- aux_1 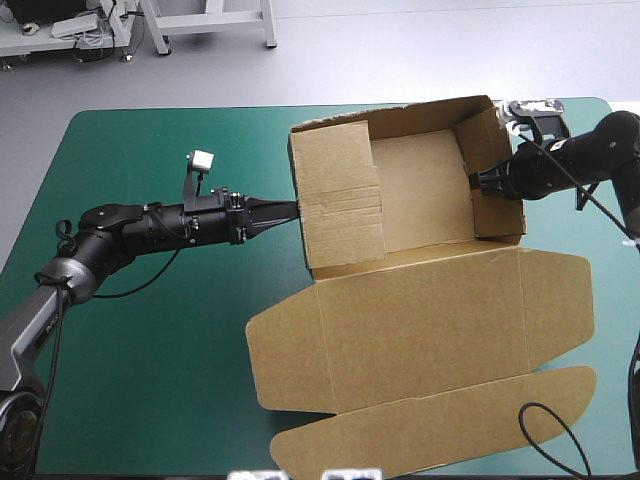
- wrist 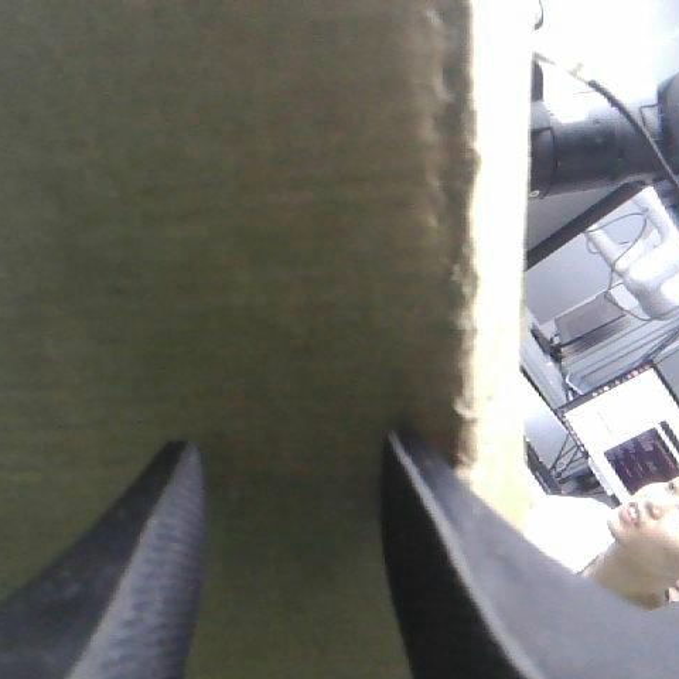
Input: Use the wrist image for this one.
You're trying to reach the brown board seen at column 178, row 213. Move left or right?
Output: left
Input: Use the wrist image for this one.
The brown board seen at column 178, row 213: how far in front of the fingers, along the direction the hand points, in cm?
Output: approximately 0.8 centimetres
